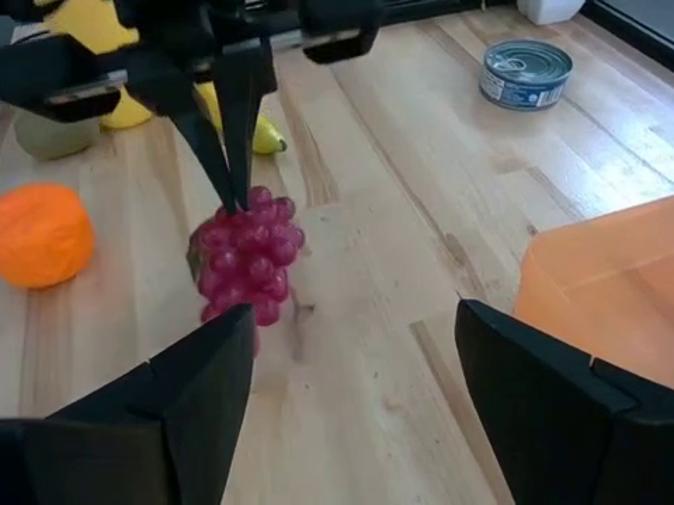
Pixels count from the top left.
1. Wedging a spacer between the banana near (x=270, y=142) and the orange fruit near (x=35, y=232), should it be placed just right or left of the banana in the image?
left
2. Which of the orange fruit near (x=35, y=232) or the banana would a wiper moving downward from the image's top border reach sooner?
the banana
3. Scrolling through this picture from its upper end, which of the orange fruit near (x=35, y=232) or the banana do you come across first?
the banana
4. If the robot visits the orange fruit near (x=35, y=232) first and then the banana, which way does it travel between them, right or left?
right
